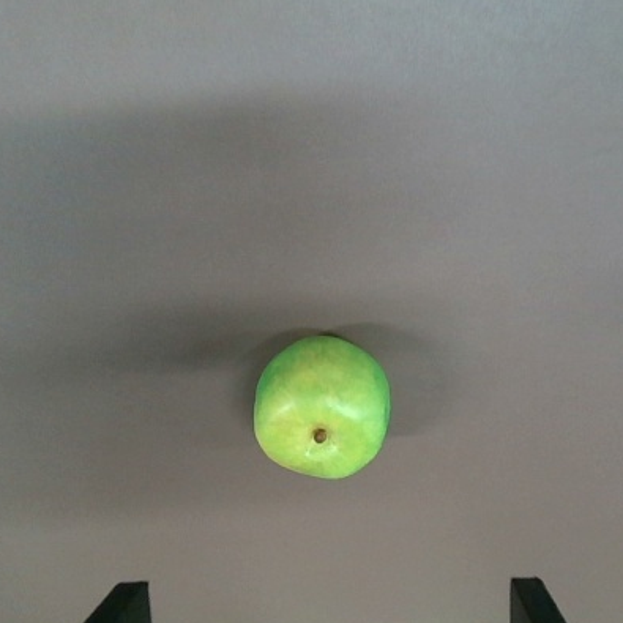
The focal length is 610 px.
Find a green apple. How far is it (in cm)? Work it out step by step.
Position in the image: (324, 390)
Endpoints: (305, 474), (339, 337)
Span in the image = sqrt((339 - 305)^2 + (474 - 337)^2) = 141 px
Real span: about 8.0 cm
Distance from the camera = focal length * real span / span in the image = 610 * 8.0 / 141 = 34.6 cm
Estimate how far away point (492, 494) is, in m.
0.441
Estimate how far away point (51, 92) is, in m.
0.311
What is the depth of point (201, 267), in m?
0.357
